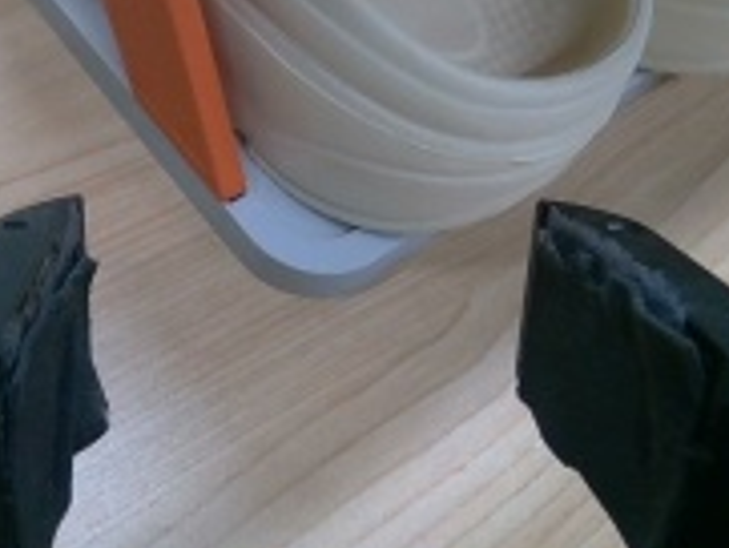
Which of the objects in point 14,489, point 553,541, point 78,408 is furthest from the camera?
point 553,541

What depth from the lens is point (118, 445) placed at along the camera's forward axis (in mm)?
181

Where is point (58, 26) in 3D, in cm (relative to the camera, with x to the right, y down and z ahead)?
(-8.1, -6.6, 22.0)

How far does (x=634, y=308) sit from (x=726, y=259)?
6.91 inches

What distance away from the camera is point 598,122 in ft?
0.63

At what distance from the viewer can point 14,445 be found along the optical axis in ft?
0.23

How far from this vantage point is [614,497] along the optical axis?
92 mm

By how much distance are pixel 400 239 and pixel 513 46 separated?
0.165 ft

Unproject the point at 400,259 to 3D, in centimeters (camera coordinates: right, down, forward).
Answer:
(0.8, -0.4, 21.8)

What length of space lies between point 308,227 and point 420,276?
1.29 inches

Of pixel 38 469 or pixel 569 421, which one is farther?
pixel 569 421

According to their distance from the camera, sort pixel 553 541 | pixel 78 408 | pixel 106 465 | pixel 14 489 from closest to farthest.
1. pixel 14 489
2. pixel 78 408
3. pixel 106 465
4. pixel 553 541

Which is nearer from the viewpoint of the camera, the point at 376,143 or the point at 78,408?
the point at 78,408

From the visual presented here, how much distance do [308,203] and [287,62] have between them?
0.122 ft

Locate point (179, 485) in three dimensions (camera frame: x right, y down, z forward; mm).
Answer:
(-39, 44, 181)

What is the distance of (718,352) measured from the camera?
0.08 metres

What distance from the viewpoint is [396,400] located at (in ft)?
0.67

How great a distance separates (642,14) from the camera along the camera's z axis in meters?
0.19

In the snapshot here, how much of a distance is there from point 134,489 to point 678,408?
12.7 centimetres

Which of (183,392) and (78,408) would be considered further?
(183,392)

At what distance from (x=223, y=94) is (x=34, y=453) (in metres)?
0.13

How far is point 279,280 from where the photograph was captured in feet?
0.67

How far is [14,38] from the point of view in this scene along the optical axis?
22.0 cm
